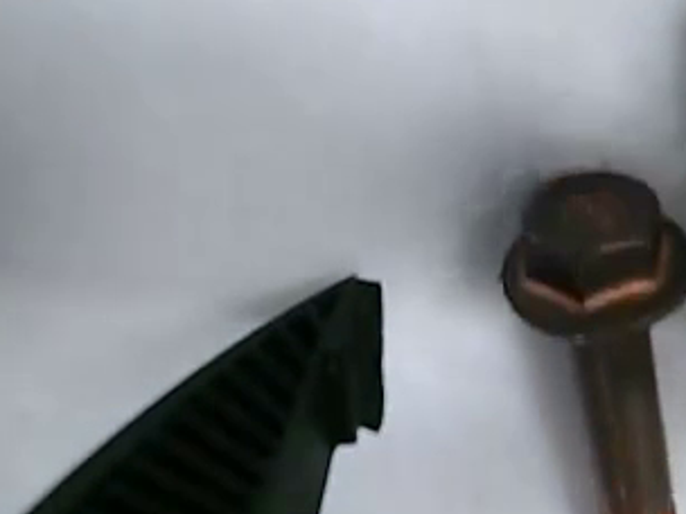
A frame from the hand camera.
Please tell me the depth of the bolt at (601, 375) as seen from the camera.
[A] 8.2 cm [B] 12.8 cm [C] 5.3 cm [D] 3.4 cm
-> [B] 12.8 cm
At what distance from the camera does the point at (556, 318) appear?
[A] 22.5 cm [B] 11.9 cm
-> [B] 11.9 cm
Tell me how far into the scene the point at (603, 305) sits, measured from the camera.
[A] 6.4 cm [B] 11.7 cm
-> [B] 11.7 cm
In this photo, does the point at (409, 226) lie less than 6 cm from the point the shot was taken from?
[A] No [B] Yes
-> [A] No
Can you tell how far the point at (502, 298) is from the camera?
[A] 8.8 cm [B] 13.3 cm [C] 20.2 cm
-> [B] 13.3 cm
